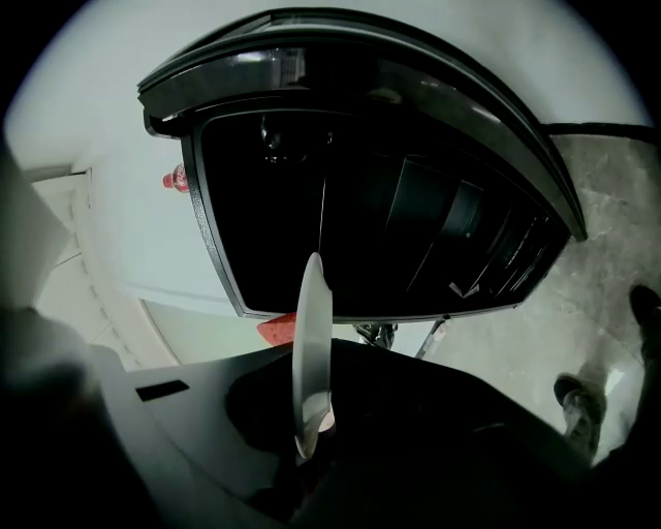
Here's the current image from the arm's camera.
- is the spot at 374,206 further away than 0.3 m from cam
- Yes
